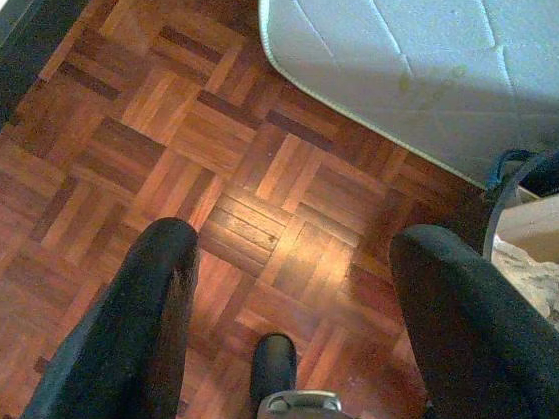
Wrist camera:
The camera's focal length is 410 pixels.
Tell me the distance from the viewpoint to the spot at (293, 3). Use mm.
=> 526 millimeters.
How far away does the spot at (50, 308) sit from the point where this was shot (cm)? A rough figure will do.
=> Its depth is about 64 centimeters.
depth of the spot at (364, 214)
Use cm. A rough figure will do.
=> Approximately 69 centimeters.
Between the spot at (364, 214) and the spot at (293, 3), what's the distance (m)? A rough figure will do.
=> I get 0.34 meters.
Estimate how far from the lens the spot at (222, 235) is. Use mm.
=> Estimated at 668 millimeters.
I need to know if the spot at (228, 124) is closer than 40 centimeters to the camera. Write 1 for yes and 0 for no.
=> 0
